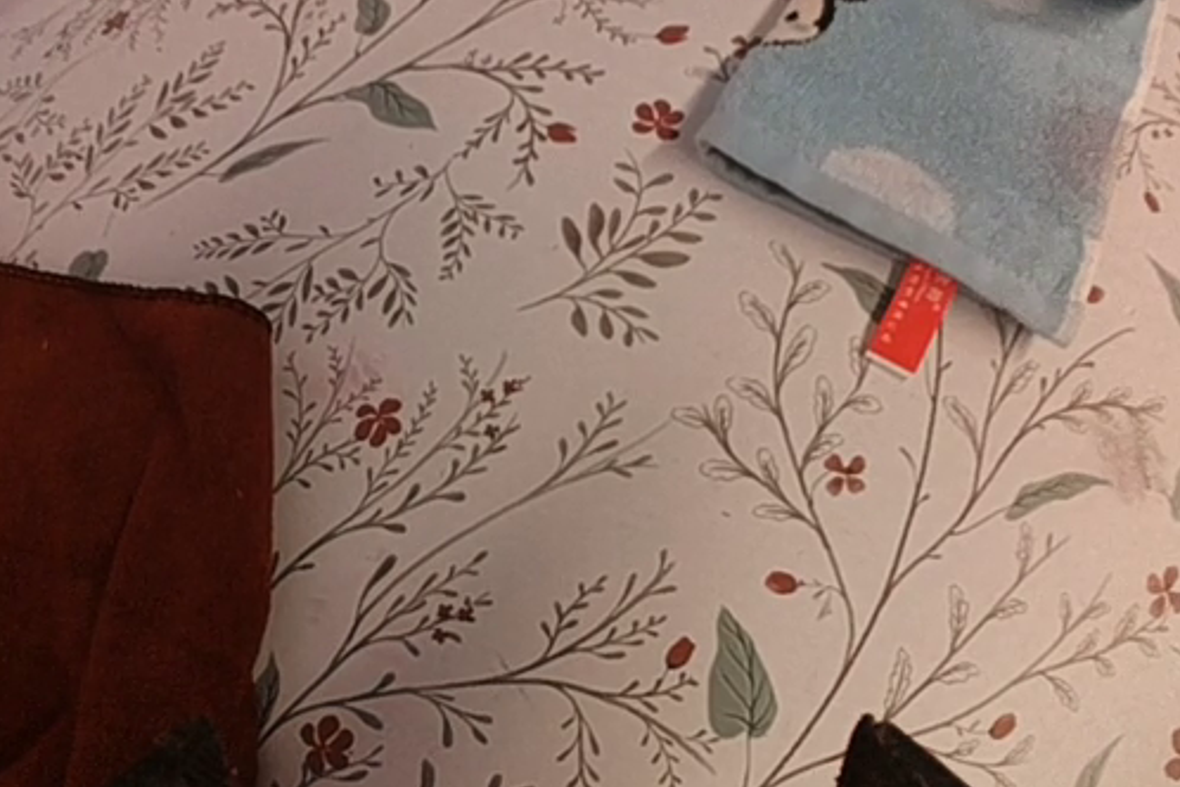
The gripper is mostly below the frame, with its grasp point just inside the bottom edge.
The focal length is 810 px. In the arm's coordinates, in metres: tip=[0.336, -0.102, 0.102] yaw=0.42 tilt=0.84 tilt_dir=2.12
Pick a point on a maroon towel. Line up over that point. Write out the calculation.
Maroon towel: pixel (36, 591)
Spot straight below the gripper: (593, 727)
Offset right in the image: about -0.171 m
Offset up in the image: about 0.027 m
Image right, in the arm's axes = (cos(yaw), sin(yaw)) = (cos(0.42), sin(0.42)) = (0.913, 0.408)
Image up, in the arm's axes = (-sin(yaw), cos(yaw)) = (-0.408, 0.913)
Move = offset right * image right + offset up * image up = -0.171 * (0.913, 0.408) + 0.027 * (-0.408, 0.913) = (-0.167, -0.045) m
New position = tip + move = (0.336, -0.102) + (-0.167, -0.045) = (0.169, -0.147) m
Distance to move = sqrt((-0.167)^2 + (-0.045)^2) = 0.173 m
Lined up before the move (within 0.02 m)? 0.173 >= 0.02, so no
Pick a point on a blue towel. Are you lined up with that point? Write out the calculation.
Blue towel: pixel (944, 86)
Spot straight below the gripper: (593, 727)
Offset right in the image: about 0.120 m
Offset up in the image: about 0.181 m
Image right, in the arm's axes = (cos(yaw), sin(yaw)) = (cos(0.42), sin(0.42)) = (0.913, 0.408)
Image up, in the arm's axes = (-sin(yaw), cos(yaw)) = (-0.408, 0.913)
Move = offset right * image right + offset up * image up = 0.120 * (0.913, 0.408) + 0.181 * (-0.408, 0.913) = (0.036, 0.214) m
New position = tip + move = (0.336, -0.102) + (0.036, 0.214) = (0.372, 0.112) m
Distance to move = sqrt(0.036^2 + 0.214^2) = 0.217 m
Lined up (within 0.02 m)? 0.217 >= 0.02, so no
